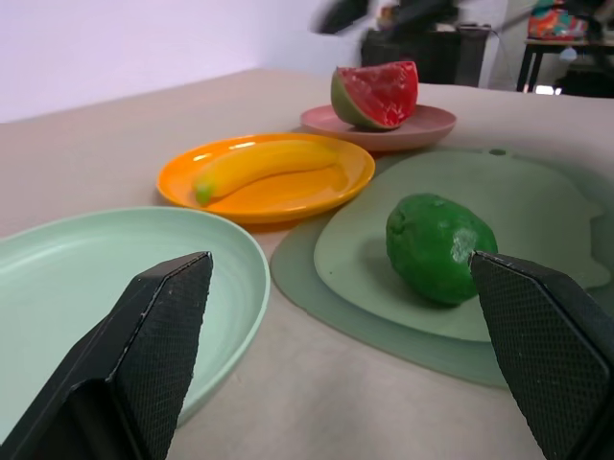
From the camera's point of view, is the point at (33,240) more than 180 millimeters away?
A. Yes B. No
A

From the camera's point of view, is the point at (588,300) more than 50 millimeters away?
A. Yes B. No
A

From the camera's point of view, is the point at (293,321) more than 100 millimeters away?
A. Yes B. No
A

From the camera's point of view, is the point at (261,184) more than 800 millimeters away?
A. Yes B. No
B

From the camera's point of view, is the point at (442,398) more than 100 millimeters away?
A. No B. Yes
B

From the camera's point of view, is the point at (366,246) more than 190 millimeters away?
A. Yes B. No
A

